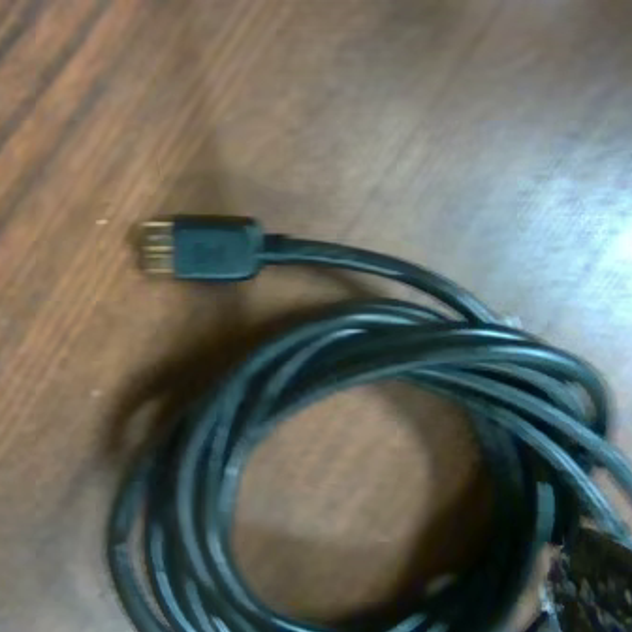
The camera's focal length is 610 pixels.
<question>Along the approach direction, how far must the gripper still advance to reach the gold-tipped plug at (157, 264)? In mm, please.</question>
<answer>75</answer>
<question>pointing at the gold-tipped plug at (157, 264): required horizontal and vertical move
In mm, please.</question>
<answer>29 to the left, 22 up</answer>
